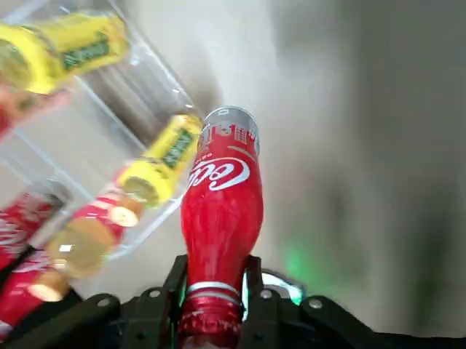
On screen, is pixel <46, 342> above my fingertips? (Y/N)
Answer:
N.
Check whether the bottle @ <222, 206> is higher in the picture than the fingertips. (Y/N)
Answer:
Y.
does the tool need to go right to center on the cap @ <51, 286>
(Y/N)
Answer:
N
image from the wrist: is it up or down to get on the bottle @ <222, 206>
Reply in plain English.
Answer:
Up, as the camera sees it.
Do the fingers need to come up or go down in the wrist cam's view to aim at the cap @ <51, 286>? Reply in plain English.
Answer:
It has to go down to point at the cap @ <51, 286>.
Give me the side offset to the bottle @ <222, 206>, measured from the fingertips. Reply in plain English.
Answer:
Just about 0.1 inches to the right.
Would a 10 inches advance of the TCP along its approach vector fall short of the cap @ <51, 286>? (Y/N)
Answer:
N
